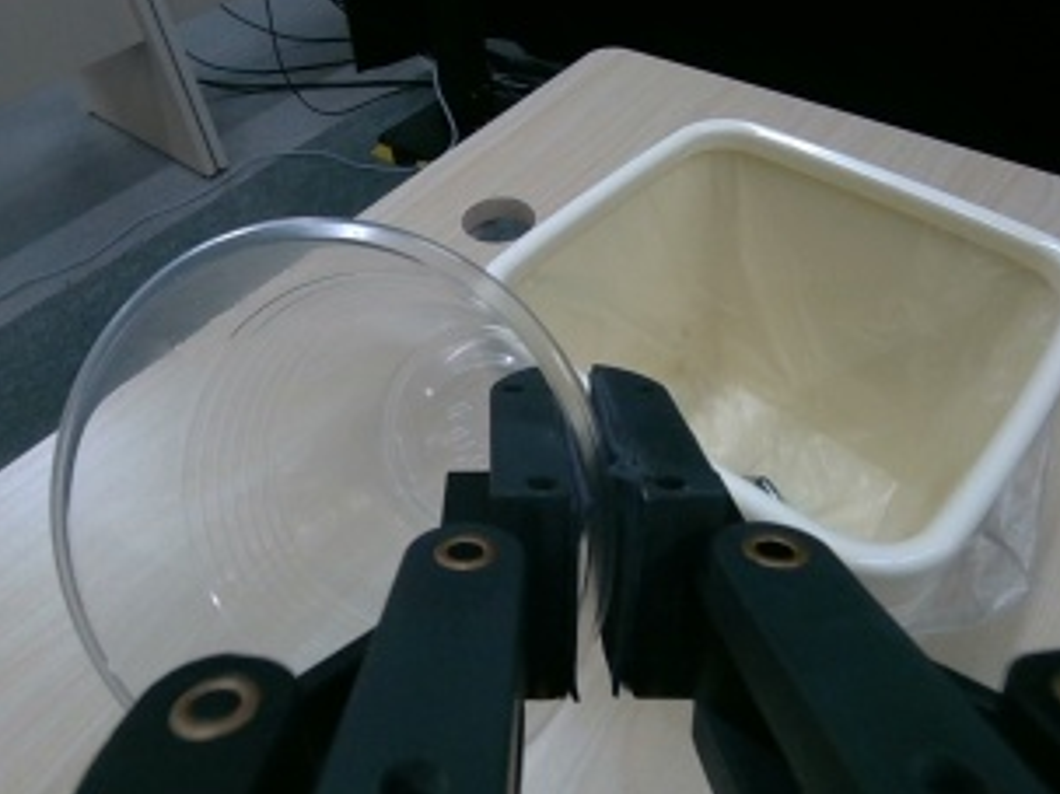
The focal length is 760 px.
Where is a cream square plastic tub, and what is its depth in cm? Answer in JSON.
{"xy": [855, 320], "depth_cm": 31.9}
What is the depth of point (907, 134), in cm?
54.7
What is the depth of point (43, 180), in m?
1.756
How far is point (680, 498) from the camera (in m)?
0.080
